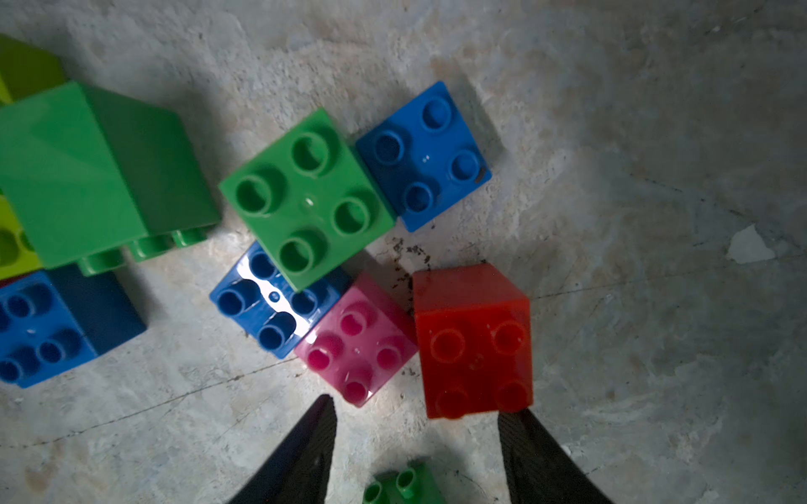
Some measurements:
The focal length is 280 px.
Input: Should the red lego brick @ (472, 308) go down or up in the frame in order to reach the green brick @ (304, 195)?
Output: up
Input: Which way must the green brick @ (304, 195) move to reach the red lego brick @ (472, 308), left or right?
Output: right
